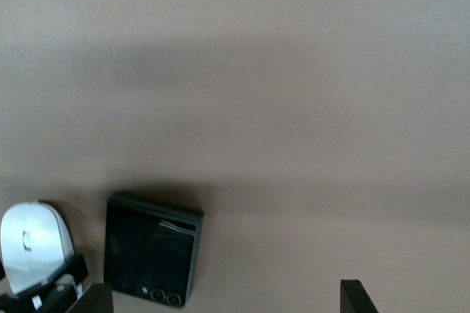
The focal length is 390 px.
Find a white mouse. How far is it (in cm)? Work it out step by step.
Location: (33, 235)
Edge pixels: (2, 254), (66, 228)
Size in pixels = √((66 - 2)² + (254 - 228)²) = 69 px
True size ≈ 5.5 cm
Distance from the camera = focal length · true size / size in pixels = 390 · 5.5 / 69 = 31.1 cm
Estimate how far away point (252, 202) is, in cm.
28.2
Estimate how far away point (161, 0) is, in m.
0.253
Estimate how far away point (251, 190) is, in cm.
27.9
